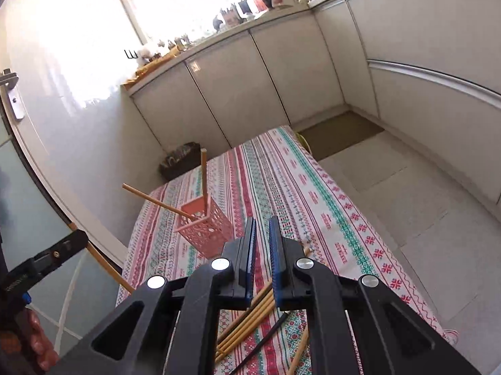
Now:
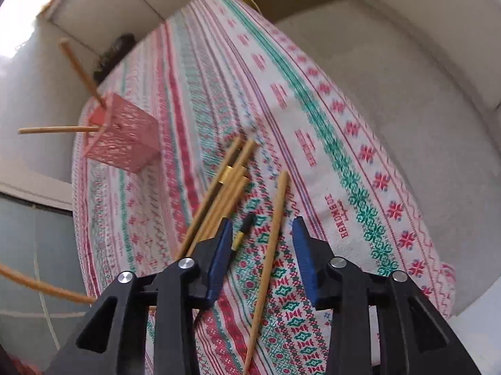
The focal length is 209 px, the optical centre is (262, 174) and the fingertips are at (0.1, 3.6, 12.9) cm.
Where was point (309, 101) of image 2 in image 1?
[345, 224]
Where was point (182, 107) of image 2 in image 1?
[255, 221]
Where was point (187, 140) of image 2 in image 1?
[258, 244]
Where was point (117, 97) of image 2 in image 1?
[212, 199]
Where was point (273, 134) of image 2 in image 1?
[321, 245]
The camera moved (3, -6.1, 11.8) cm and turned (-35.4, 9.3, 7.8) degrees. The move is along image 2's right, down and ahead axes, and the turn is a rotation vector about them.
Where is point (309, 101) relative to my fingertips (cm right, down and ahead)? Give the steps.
Match in image 1: (345, 224)
Lens distortion: too large to triangulate
Depth by eye ≈ 20.9 cm
Right of the camera ≈ 5.0 cm
Down from the camera ≈ -7.8 cm
From the fingertips = (right, down, depth) - fingertips = (5.0, -7.8, 20.9) - (0.1, 3.6, 12.9) = (4.9, -11.4, 8.0) cm
Would the fingertips close on that exact spot? no
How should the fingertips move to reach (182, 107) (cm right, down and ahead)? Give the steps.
Match in image 1: (255, 221)
Lens distortion: too large to triangulate
Depth by eye ≈ 28.6 cm
Right of the camera ≈ -12.0 cm
Down from the camera ≈ -10.1 cm
From the fingertips = (right, down, depth) - fingertips = (-12.0, -10.1, 28.6) - (0.1, 3.6, 12.9) = (-12.1, -13.7, 15.7) cm
Would the fingertips close on that exact spot? no
